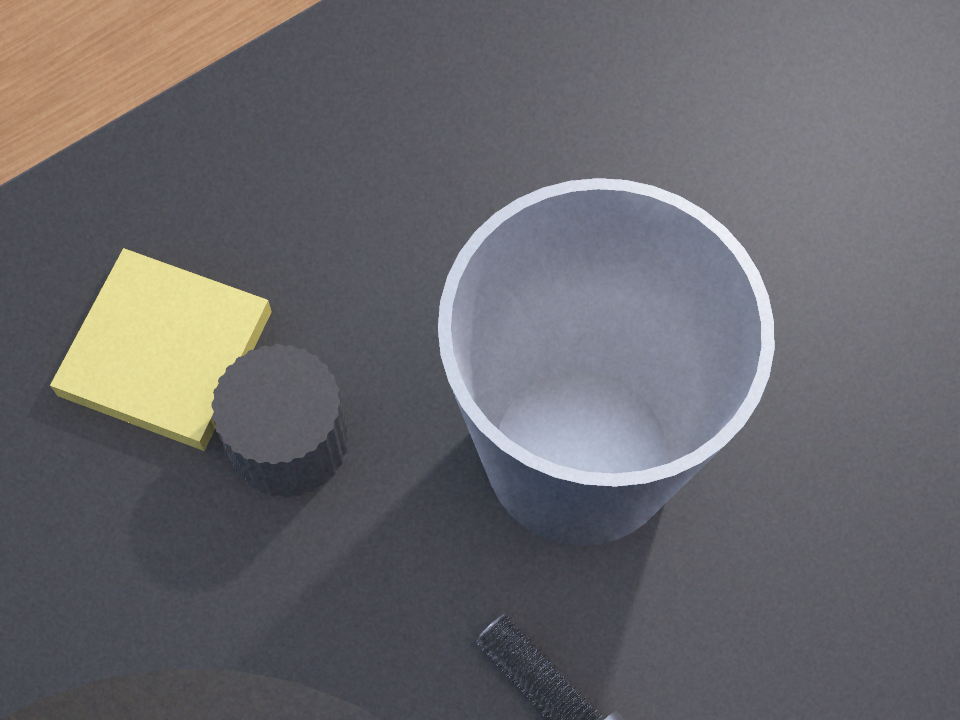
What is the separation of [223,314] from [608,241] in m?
0.12

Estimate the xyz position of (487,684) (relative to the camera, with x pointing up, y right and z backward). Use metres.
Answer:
(-0.088, 0.002, -0.402)

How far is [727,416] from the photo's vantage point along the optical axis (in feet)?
1.16

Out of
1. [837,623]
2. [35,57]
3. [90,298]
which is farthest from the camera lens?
[35,57]

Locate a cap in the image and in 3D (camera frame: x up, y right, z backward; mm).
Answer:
(281, 420), at (-16, -53, -400)

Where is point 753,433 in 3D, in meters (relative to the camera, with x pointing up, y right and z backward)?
(-0.021, 0.079, -0.430)

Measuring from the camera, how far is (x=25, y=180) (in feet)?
1.51

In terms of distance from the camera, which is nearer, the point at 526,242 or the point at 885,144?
the point at 526,242

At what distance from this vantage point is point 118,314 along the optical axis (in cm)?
43.5

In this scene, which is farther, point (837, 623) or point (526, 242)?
point (837, 623)

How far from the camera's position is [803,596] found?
41.2 centimetres

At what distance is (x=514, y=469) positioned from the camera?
0.34 meters

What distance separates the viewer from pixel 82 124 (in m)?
1.33

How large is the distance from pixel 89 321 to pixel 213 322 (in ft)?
0.12

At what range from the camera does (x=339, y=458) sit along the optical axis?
1.379ft

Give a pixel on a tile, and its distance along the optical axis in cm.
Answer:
(159,347), 43.1 cm

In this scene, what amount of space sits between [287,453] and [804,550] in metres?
0.15

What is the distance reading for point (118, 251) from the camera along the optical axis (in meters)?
0.45
